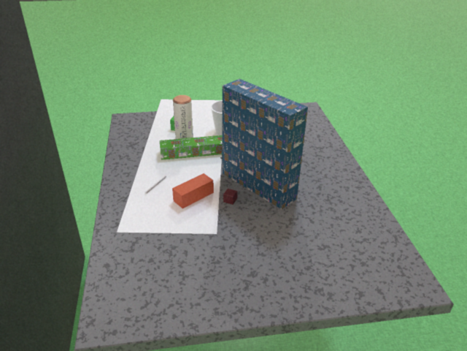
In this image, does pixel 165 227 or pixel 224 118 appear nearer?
pixel 165 227

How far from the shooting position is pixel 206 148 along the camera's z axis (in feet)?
4.063

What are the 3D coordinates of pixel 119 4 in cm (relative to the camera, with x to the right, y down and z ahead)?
(-129.0, -193.4, 499.3)

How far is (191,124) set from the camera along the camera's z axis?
4.214ft

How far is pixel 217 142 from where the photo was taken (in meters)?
1.244

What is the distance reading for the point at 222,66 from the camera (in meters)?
3.515

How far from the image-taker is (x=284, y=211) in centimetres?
105.8

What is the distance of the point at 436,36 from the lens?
4.168 metres

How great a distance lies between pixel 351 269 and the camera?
91.0 centimetres

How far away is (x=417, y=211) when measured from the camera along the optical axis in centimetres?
207.2

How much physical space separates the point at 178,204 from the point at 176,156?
0.680ft

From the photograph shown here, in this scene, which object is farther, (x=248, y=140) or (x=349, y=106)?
(x=349, y=106)

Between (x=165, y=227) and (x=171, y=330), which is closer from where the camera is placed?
(x=171, y=330)

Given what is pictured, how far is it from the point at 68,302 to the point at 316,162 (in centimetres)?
96.1

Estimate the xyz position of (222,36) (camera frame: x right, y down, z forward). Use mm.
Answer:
(-105, -1295, 4116)

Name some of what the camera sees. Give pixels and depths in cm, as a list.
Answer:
- cube (230, 196): 106.3 cm
- block (193, 190): 105.7 cm

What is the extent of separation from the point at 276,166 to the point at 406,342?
0.912 metres

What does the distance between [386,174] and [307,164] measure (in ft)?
4.093
